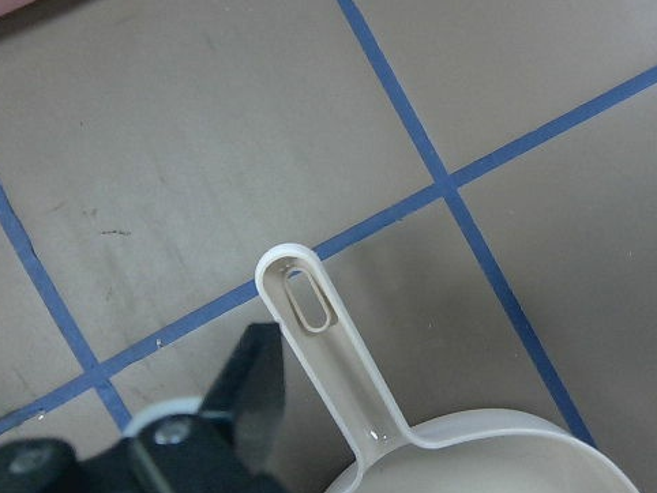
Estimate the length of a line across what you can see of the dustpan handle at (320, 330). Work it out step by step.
Real size: about 13.8 cm
Opposite edges: (273, 247), (389, 451)
Size in pixels = sqrt((389 - 273)^2 + (451 - 247)^2) = 235 px
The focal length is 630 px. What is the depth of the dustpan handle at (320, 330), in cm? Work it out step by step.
Depth = focal length * real size / size in pixels = 630 * 13.8 / 235 = 37.0 cm
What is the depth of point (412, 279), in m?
0.378
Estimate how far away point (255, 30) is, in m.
0.384
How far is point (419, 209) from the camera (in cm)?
38.1
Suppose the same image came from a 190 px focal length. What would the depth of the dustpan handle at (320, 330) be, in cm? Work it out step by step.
Depth = focal length * real size / size in pixels = 190 * 13.8 / 235 = 11.2 cm
